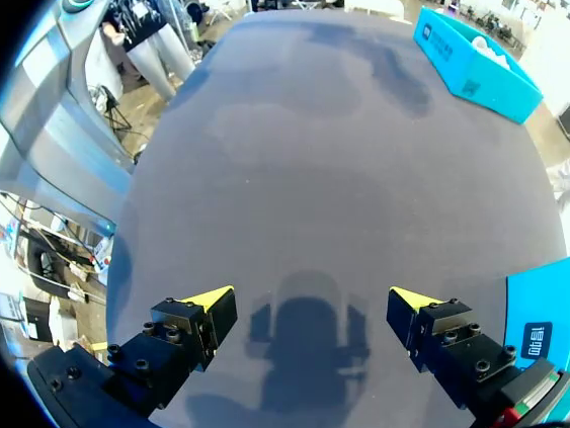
Which is closer to the camera if you compare the spot at (335, 330) and the spot at (329, 133)?
The spot at (335, 330), I think.
Estimate the camera's range to the spot at (313, 151).
Roughly 29 cm from the viewpoint.
How far back from the spot at (313, 330) is the spot at (256, 198) along the optical axis?
by 6 cm
